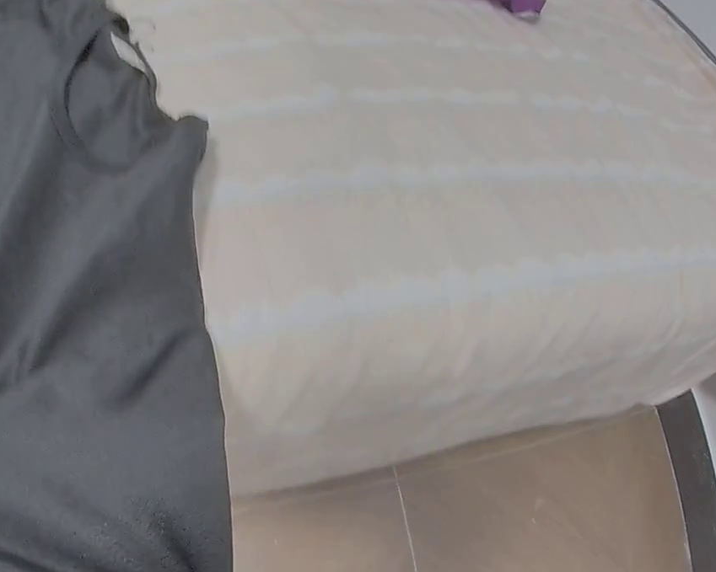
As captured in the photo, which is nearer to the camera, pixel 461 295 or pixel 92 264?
pixel 92 264

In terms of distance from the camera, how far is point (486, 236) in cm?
28.1

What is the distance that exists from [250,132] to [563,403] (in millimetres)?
315

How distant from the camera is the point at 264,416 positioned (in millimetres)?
218

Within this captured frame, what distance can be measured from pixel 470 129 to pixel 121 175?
24.3cm

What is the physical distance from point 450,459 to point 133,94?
0.622 m

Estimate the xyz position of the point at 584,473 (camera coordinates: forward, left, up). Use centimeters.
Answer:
(71.6, -40.8, -29.2)

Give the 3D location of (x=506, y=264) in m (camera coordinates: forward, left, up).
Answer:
(0.276, -0.089, 0.014)

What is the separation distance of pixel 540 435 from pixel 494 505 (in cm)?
15.1

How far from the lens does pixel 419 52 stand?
375mm

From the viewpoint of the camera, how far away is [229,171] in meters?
0.252

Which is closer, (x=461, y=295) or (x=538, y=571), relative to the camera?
(x=461, y=295)

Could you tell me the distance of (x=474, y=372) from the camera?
270 millimetres

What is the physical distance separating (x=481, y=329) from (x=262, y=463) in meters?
0.152

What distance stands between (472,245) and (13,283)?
0.251 meters

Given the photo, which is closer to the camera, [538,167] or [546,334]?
[546,334]

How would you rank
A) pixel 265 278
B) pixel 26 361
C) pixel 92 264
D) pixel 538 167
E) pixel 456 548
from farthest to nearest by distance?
pixel 456 548
pixel 538 167
pixel 265 278
pixel 92 264
pixel 26 361

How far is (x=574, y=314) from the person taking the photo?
11.26 inches

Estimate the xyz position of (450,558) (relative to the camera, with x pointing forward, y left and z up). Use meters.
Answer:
(0.575, -0.158, -0.376)

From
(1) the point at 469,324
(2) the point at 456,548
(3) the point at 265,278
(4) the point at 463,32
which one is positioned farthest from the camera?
(2) the point at 456,548

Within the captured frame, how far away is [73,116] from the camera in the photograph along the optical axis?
24.4cm

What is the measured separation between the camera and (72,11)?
0.287 metres

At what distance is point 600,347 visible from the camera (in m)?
0.307
